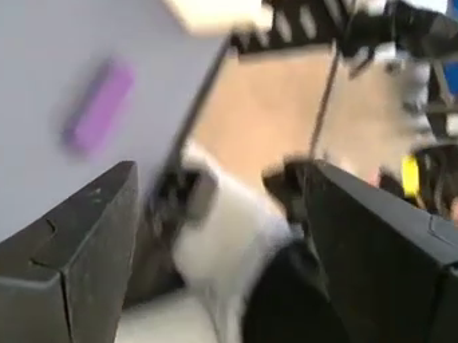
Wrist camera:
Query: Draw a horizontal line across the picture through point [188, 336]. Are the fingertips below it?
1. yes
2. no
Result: 2.
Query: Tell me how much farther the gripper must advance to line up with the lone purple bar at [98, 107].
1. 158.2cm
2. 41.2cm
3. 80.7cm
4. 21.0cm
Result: 4.
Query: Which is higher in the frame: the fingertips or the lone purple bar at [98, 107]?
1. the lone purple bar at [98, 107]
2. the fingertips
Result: 1.
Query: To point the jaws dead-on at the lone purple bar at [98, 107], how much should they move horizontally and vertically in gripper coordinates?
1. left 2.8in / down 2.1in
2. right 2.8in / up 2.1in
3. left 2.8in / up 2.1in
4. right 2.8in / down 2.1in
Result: 1.
